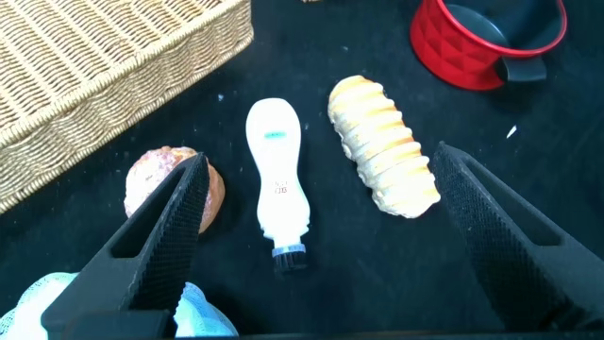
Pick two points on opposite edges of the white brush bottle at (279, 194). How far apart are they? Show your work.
Actual span: about 14.8 cm
Edges: (269, 98), (288, 269)
Apparent span = sqrt((288 - 269)^2 + (269 - 98)^2) = 172 px
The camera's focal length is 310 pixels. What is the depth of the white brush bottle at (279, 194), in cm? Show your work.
Distance from the camera = focal length * actual span / apparent span = 310 * 14.8 / 172 = 26.7 cm
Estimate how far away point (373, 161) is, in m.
0.268
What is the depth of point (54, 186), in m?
0.258
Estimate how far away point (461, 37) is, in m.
0.298
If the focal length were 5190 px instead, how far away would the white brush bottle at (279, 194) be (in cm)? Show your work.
Distance from the camera = focal length * actual span / apparent span = 5190 * 14.8 / 172 = 446.6 cm
